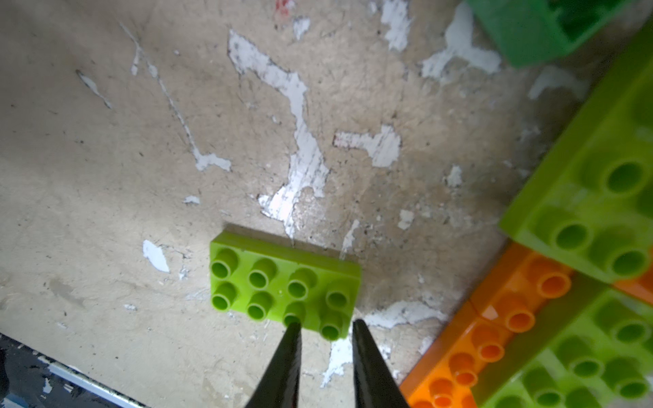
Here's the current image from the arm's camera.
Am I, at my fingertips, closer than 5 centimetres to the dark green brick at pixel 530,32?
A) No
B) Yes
A) No
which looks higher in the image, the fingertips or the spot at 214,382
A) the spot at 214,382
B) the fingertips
B) the fingertips
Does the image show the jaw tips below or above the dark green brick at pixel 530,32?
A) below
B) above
A) below
